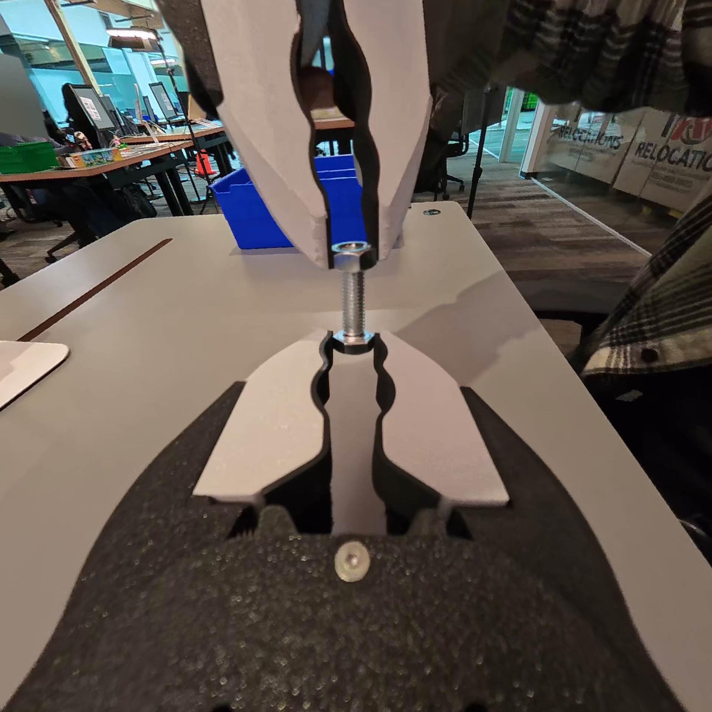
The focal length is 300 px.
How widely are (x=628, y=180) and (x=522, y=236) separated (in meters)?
1.16

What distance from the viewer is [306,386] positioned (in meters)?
0.09

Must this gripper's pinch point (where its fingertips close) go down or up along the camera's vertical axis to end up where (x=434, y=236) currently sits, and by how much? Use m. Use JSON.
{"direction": "up", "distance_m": 0.194}

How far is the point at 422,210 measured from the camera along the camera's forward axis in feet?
2.05

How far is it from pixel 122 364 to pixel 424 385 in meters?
0.34

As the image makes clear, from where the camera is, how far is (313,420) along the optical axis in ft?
0.27

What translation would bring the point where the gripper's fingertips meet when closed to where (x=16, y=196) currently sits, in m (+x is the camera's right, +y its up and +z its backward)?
(-2.477, 1.153, -2.037)

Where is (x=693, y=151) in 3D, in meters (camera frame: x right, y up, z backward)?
(2.259, 1.372, -2.000)

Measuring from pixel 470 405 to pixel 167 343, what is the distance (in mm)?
344

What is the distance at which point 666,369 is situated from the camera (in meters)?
0.23

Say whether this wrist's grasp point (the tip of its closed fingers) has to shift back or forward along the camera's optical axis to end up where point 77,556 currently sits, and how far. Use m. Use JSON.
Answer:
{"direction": "forward", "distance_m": 0.032}

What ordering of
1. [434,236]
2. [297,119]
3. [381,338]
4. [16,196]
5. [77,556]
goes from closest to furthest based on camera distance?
[297,119]
[381,338]
[77,556]
[434,236]
[16,196]

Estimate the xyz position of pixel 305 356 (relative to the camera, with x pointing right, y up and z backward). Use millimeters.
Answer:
(-18, 0, -106)

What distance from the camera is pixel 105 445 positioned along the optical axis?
0.23m

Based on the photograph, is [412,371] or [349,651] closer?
[349,651]

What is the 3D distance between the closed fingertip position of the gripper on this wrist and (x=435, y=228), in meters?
0.48

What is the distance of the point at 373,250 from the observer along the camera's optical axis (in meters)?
0.11

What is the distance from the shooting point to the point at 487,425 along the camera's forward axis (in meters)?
0.08

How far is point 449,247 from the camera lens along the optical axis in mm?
475

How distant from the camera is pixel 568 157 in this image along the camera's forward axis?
322.8 centimetres

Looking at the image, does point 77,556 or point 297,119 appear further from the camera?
point 77,556

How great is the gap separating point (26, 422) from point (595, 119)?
4.41 m

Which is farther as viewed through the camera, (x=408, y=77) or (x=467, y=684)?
(x=408, y=77)

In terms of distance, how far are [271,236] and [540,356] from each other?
0.44 metres

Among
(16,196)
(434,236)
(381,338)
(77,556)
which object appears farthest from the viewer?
(16,196)

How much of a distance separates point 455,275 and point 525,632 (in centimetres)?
40.5

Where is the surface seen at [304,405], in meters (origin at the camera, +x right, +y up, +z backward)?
(-0.015, -0.014, -0.086)
